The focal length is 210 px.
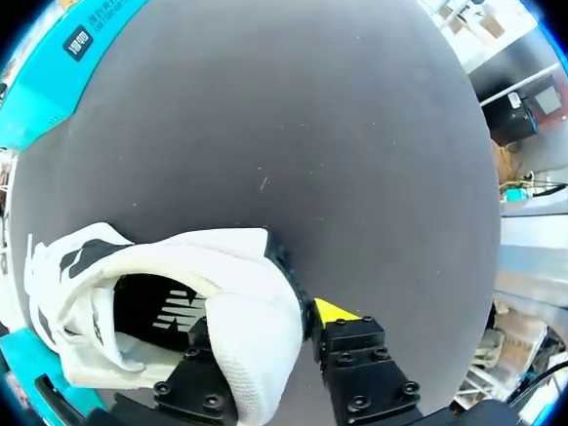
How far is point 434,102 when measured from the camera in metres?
0.183

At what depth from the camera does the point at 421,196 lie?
0.562ft

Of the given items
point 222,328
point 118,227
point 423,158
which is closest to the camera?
point 222,328

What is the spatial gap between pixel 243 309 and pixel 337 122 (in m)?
0.168

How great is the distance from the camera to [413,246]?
0.550 ft

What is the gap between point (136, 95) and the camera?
0.529 feet

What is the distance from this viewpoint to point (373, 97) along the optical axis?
0.176m

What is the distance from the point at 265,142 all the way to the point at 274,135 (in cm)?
1.0

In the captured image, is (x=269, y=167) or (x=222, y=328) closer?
(x=222, y=328)

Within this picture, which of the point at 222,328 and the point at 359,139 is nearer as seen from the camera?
the point at 222,328

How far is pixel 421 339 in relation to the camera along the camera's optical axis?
162mm

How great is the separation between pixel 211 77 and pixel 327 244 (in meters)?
0.196

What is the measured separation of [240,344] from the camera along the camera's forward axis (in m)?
0.060

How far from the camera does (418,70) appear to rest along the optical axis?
0.186m

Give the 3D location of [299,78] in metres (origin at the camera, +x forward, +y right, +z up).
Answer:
(0.172, 0.014, 0.133)

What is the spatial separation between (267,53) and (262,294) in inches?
8.91

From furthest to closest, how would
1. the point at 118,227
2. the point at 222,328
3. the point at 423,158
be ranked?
the point at 423,158 > the point at 118,227 > the point at 222,328

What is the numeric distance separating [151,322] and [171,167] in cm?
12.6

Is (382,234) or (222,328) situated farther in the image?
(382,234)

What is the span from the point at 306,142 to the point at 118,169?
0.186 m

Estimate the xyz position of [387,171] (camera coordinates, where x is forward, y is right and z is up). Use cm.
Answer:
(17.0, 9.5, 3.9)

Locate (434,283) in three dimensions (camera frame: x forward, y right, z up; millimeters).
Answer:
(167, 160, -73)

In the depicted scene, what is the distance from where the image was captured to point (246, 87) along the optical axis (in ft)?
0.552
